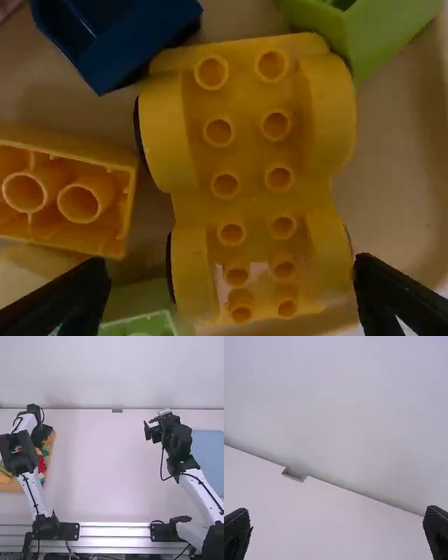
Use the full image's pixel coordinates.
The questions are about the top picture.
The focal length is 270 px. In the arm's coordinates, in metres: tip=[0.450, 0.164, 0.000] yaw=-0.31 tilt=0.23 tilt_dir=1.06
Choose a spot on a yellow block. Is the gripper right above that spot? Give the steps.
Yellow block: pixel (62, 191)
Going straight down, the gripper lands at: (231, 270)
Error right in the picture ≈ -0.052 m
Error up in the picture ≈ 0.030 m
Picture right, in the arm's axes = (cos(yaw), sin(yaw)) = (cos(-0.31), sin(-0.31)) = (0.952, -0.305)
Picture up, in the arm's axes = (-sin(yaw), cos(yaw)) = (0.305, 0.952)
Move = error right * picture right + error up * picture up = -0.052 * (0.952, -0.305) + 0.030 * (0.305, 0.952) = (-0.040, 0.044) m
New position = tip + move = (0.450, 0.164) + (-0.040, 0.044) = (0.410, 0.208) m
Length of the move = sqrt((-0.040)^2 + 0.044^2) = 0.059 m
Lined up (within 0.02 m)? 0.059 >= 0.02, so no
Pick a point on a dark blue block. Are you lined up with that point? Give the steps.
Dark blue block: pixel (115, 34)
Going straight down, the gripper lands at: (231, 270)
Error right in the picture ≈ -0.028 m
Error up in the picture ≈ 0.072 m
Picture right, in the arm's axes = (cos(yaw), sin(yaw)) = (cos(-0.31), sin(-0.31)) = (0.952, -0.305)
Picture up, in the arm's axes = (-sin(yaw), cos(yaw)) = (0.305, 0.952)
Move = error right * picture right + error up * picture up = -0.028 * (0.952, -0.305) + 0.072 * (0.305, 0.952) = (-0.005, 0.077) m
New position = tip + move = (0.450, 0.164) + (-0.005, 0.077) = (0.445, 0.241) m
Length of the move = sqrt((-0.005)^2 + 0.077^2) = 0.077 m
Lined up (within 0.02 m)? 0.077 >= 0.02, so no
